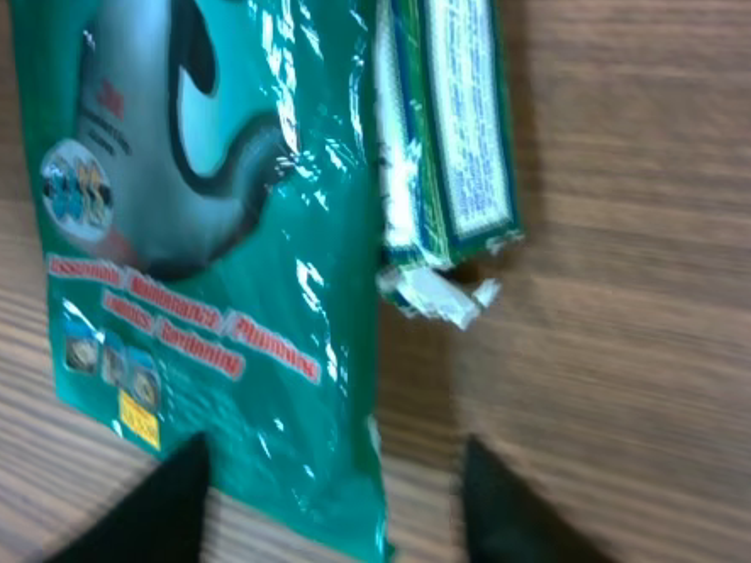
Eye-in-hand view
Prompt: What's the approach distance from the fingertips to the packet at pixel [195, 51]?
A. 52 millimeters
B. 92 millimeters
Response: A.

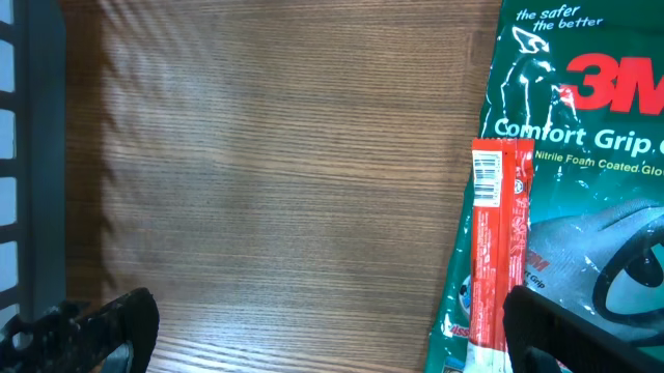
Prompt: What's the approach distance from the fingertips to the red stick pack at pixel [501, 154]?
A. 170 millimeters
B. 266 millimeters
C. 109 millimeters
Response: C.

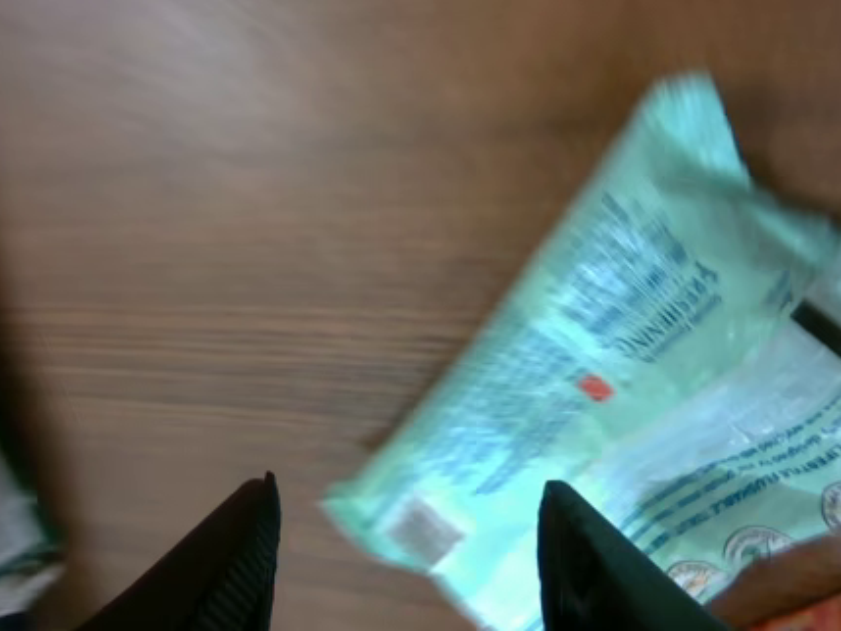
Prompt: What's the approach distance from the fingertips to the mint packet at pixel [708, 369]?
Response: 15 millimeters

